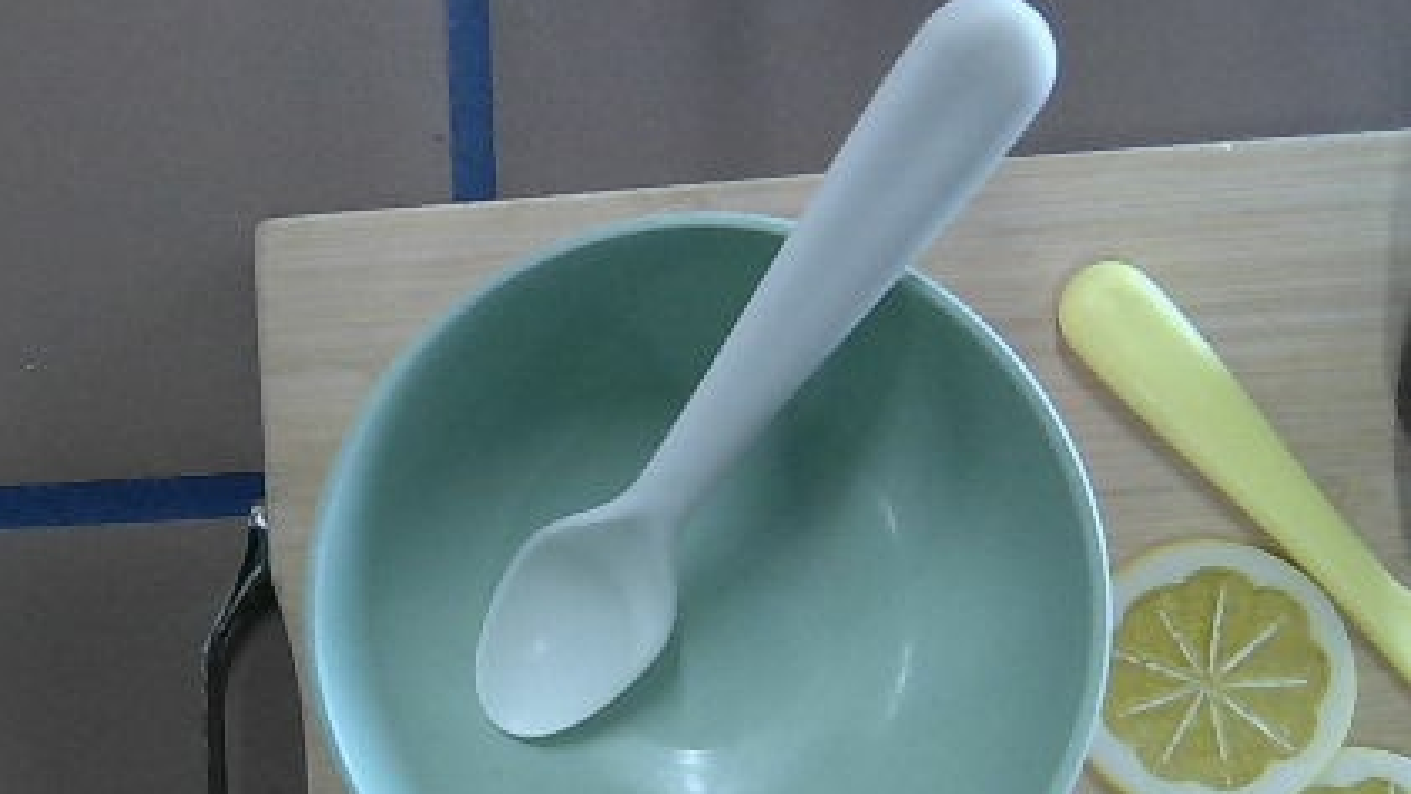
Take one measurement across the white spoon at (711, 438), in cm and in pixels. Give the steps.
True size ~ 16.2 cm
Opposite edges: (497, 725), (1033, 10)
Apparent size = sqrt((1033 - 497)**2 + (725 - 10)**2) = 894 px
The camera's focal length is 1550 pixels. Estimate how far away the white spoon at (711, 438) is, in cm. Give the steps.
Distance from the camera = focal length * true size / apparent size = 1550 * 16.2 / 894 = 28.1 cm
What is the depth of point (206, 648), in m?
0.358
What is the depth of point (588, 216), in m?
0.342
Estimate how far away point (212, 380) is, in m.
0.361
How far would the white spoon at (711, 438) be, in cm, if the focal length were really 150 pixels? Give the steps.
Distance from the camera = focal length * true size / apparent size = 150 * 16.2 / 894 = 2.7 cm
